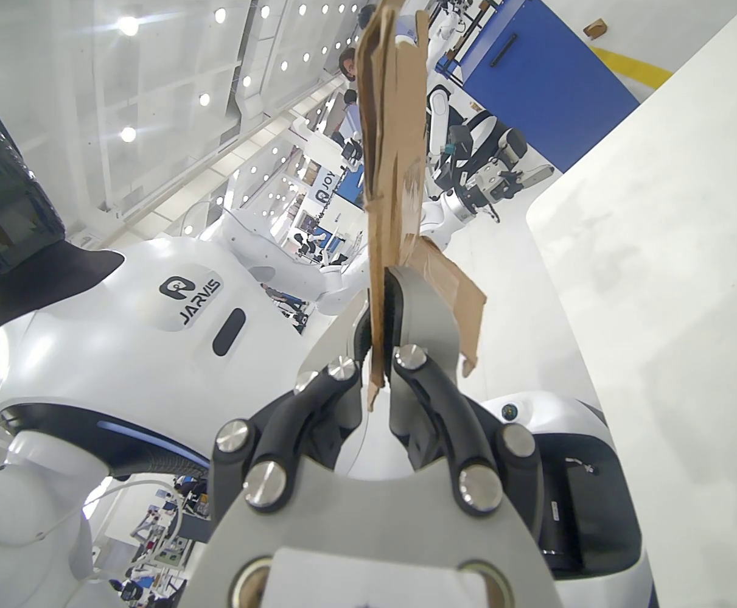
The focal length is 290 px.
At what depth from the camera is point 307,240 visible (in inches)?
220.11

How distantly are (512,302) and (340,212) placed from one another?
4518 mm

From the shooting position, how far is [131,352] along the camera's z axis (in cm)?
28.2

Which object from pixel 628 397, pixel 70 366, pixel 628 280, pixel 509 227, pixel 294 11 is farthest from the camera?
pixel 294 11

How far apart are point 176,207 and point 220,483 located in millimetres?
6026

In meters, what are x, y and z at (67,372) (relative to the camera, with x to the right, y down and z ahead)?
(-0.278, 0.064, 0.255)

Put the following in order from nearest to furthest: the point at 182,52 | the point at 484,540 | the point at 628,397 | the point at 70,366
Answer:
the point at 484,540 → the point at 70,366 → the point at 628,397 → the point at 182,52

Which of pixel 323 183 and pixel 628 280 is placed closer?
pixel 628 280

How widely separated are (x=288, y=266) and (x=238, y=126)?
22.062ft

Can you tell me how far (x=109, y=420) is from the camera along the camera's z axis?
259 millimetres

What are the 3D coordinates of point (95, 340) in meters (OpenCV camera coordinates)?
(-0.268, 0.036, 0.275)

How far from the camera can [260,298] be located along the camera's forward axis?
41.7cm

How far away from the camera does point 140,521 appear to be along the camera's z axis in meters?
4.381

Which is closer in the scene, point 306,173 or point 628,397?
point 628,397

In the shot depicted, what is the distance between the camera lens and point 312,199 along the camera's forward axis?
5772 millimetres

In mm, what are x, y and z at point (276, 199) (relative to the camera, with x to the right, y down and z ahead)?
(-1950, -2341, 6291)

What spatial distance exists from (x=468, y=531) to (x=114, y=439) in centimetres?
34.9

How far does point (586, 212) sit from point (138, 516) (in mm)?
6566

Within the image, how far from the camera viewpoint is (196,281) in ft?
1.154

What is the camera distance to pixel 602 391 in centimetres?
38.9

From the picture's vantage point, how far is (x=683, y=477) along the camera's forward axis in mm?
279

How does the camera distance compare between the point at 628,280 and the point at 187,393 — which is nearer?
the point at 187,393

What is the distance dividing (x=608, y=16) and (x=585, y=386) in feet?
9.431
